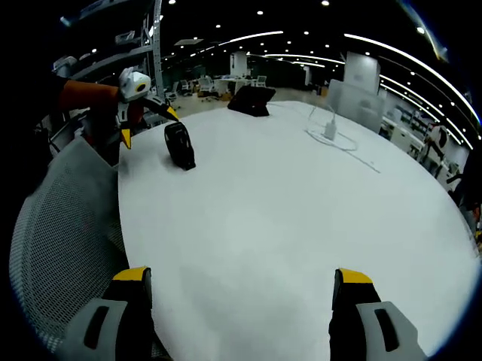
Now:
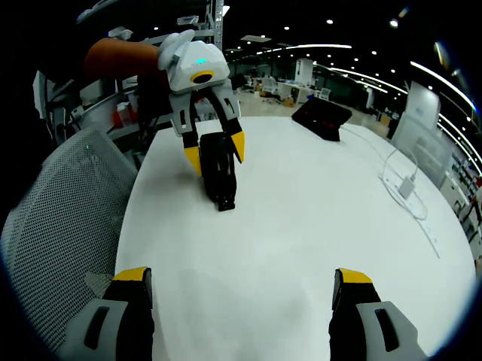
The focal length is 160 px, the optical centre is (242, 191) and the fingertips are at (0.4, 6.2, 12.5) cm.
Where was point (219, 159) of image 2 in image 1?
[181, 135]
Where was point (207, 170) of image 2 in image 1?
[175, 146]
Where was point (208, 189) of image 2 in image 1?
[175, 161]
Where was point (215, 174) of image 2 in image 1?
[179, 147]
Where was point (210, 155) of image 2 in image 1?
[174, 136]
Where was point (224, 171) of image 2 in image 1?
[184, 143]
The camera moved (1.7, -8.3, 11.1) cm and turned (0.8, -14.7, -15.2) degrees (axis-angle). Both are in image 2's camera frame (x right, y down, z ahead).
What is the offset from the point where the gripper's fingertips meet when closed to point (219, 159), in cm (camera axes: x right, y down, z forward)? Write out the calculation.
Same point in image 1: (181, 135)
Lens distortion: too large to triangulate
Estimated depth ≈ 20.4 cm
Right of the camera = (x − centre x) × depth ÷ focal length = (219 − 242) × 20.4 ÷ 160 = -2.9 cm
Down from the camera = (y − centre y) × depth ÷ focal length = (159 − 191) × 20.4 ÷ 160 = -4.1 cm
Offset = (right, down, depth) − fingertips = (-2.9, -4.1, 20.4) − (0.4, 6.2, 12.5) = (-3.3, -10.3, 7.9) cm
Between the fingers? no
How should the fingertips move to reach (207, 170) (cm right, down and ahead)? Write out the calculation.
Same point in image 1: (175, 146)
Lens distortion: too large to triangulate
Estimated depth ≈ 21.4 cm
Right of the camera = (x − centre x) × depth ÷ focal length = (207 − 242) × 21.4 ÷ 160 = -4.7 cm
Down from the camera = (y − centre y) × depth ÷ focal length = (170 − 191) × 21.4 ÷ 160 = -2.8 cm
Offset = (right, down, depth) − fingertips = (-4.7, -2.8, 21.4) − (0.4, 6.2, 12.5) = (-5.1, -9.0, 8.9) cm
Between the fingers? no
